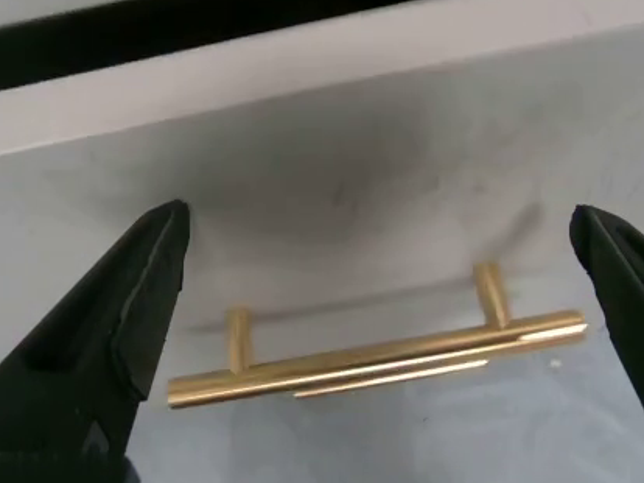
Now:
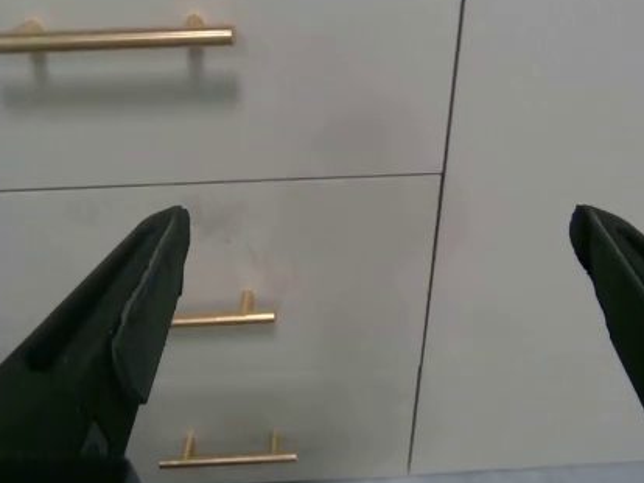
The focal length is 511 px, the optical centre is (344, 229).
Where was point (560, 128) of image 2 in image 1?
out of view
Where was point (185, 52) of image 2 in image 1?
out of view
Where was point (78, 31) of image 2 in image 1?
out of view
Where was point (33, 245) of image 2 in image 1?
[64, 289]
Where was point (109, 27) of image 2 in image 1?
out of view
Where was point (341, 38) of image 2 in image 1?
out of view
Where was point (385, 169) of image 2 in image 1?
out of view
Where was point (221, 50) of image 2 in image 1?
out of view
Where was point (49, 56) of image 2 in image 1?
out of view
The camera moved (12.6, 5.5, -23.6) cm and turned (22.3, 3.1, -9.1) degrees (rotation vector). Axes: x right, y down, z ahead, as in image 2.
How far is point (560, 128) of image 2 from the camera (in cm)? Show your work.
Match in image 1: out of view, so can't triangulate
Depth ≈ 36.2 cm
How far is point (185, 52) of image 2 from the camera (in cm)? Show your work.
Match in image 1: out of view, so can't triangulate
Depth ≈ 30.0 cm
